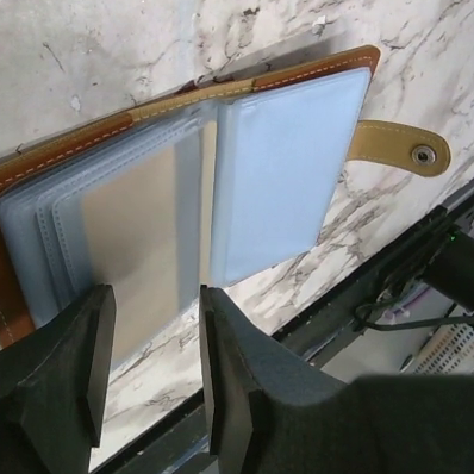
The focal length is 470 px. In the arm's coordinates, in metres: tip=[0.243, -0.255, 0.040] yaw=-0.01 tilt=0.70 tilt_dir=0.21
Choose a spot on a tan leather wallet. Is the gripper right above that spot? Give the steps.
Tan leather wallet: at (419, 151)
Going straight down, the gripper lands at: (134, 277)
Offset right in the image ≈ 0.140 m
Offset up in the image ≈ 0.005 m
Image right, in the arm's axes = (cos(yaw), sin(yaw)) = (cos(-0.01), sin(-0.01)) = (1.000, -0.010)
Image up, in the arm's axes = (-sin(yaw), cos(yaw)) = (0.010, 1.000)
Move = offset right * image right + offset up * image up = 0.140 * (1.000, -0.010) + 0.005 * (0.010, 1.000) = (0.140, 0.004) m
Target = tip + move = (0.243, -0.255) + (0.140, 0.004) = (0.383, -0.251) m
Distance to move = sqrt(0.140^2 + 0.004^2) = 0.140 m
Lined up (within 0.02 m)? 0.140 >= 0.02, so no
